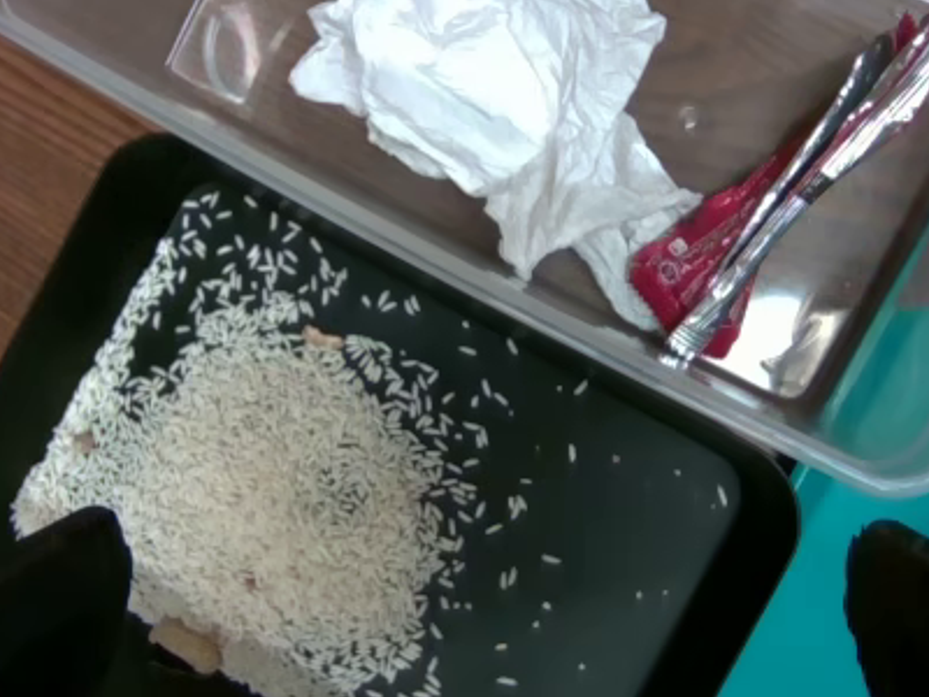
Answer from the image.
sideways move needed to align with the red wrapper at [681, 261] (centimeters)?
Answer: 7 centimeters right
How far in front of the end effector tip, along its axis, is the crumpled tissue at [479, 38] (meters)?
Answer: 0.21 meters
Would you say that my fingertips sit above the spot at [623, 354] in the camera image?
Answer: no
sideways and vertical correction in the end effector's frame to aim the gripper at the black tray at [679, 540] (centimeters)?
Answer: 7 centimeters right and 13 centimeters down
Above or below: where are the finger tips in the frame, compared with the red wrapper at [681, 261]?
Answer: below
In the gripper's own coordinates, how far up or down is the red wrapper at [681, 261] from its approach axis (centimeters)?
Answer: 4 centimeters down
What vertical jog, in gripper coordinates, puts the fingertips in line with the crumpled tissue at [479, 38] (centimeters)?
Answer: 3 centimeters up
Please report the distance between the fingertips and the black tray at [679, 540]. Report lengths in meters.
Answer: 0.20 meters
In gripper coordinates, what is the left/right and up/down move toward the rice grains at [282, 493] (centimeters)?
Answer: 8 centimeters left and 13 centimeters down
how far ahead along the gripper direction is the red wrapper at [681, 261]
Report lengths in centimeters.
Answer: 17 centimeters
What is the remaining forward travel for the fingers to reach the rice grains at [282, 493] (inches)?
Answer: 6 inches
